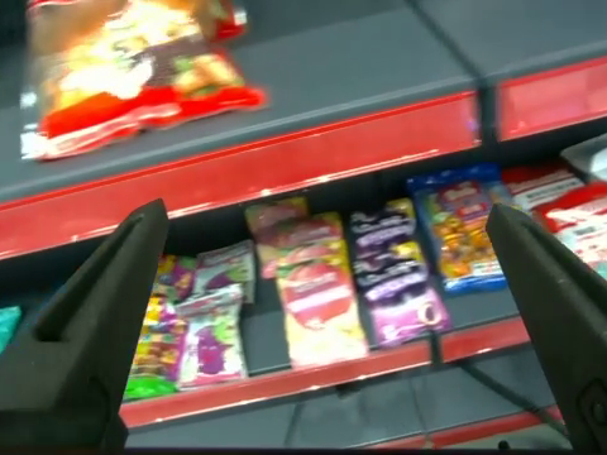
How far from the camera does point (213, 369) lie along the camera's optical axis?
612mm

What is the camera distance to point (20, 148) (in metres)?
0.341

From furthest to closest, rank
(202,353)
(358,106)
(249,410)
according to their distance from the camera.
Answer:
(249,410) > (202,353) > (358,106)

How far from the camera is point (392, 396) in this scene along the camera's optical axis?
926mm

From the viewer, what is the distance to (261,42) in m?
0.388

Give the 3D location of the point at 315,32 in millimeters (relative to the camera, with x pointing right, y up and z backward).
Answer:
(11, 176, -383)

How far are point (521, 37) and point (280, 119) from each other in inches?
7.57

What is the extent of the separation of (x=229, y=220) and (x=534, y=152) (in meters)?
0.566

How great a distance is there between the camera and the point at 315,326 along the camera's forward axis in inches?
24.58

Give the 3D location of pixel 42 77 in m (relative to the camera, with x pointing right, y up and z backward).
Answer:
(-0.202, 0.116, -0.325)

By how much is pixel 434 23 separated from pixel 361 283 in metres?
0.402

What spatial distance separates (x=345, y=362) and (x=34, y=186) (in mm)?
456

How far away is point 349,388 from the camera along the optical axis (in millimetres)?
942

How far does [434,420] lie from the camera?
0.888 metres

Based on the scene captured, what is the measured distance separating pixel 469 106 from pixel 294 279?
0.414 meters

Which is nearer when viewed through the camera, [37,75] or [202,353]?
[37,75]

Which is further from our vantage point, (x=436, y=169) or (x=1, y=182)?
(x=436, y=169)

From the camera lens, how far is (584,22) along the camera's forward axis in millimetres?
315

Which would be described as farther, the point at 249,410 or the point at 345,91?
the point at 249,410

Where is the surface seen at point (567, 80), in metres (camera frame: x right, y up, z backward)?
(0.179, 0.100, -0.288)

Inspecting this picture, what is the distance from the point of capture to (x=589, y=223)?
0.640m

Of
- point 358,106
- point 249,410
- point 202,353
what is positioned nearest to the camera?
point 358,106

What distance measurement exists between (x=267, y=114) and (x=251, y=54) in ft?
0.326
